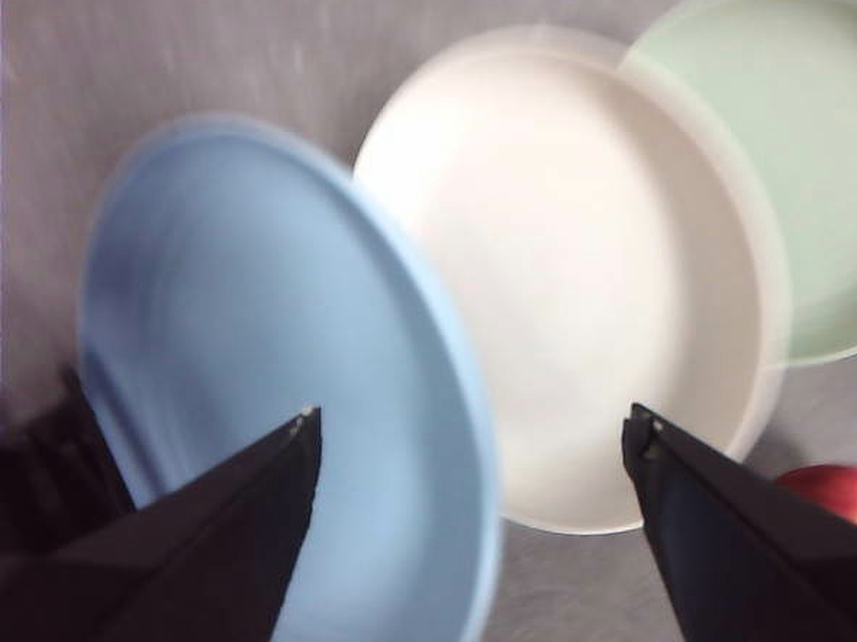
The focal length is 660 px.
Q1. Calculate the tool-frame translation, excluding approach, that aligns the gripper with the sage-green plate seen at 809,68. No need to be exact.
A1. 169 mm to the right and 62 mm up

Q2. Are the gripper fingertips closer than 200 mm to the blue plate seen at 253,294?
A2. Yes

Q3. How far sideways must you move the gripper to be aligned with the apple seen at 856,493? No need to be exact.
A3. 191 mm to the right

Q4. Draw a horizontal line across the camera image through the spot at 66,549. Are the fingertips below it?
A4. No

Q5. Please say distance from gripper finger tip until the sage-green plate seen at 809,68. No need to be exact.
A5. 299 mm

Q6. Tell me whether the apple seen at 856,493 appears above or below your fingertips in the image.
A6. Below

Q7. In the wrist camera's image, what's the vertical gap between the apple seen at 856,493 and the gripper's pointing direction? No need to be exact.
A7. 137 mm down

